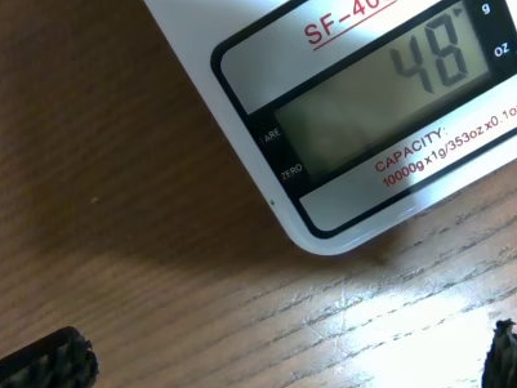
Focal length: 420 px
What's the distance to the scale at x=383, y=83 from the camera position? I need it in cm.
10.2 centimetres
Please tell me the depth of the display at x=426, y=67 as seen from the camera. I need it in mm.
102 millimetres
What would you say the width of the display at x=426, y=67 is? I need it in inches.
0.8 inches
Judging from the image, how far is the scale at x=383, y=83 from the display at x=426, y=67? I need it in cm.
1.1 centimetres
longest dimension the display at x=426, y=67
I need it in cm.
5.1 centimetres
